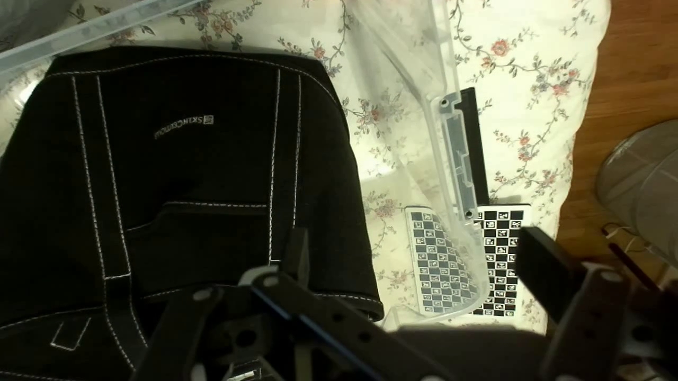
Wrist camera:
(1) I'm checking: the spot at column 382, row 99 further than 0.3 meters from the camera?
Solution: yes
